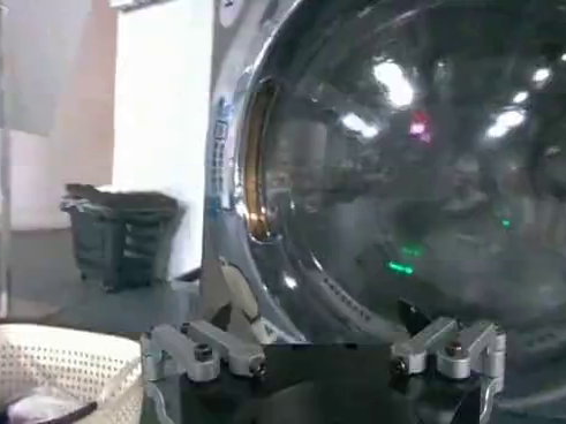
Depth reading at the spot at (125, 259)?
1.59 metres
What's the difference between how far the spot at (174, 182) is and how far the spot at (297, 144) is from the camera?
1.27 metres
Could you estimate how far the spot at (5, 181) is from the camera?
1.33 metres
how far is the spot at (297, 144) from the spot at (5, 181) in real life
1.27 metres
